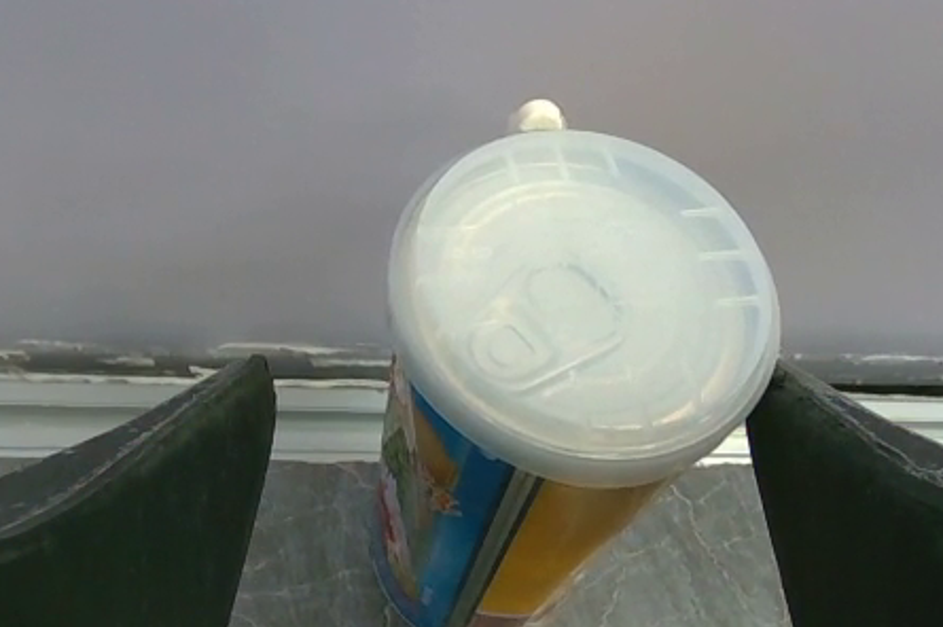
the white lid at <585, 314>_width	0.062 meters
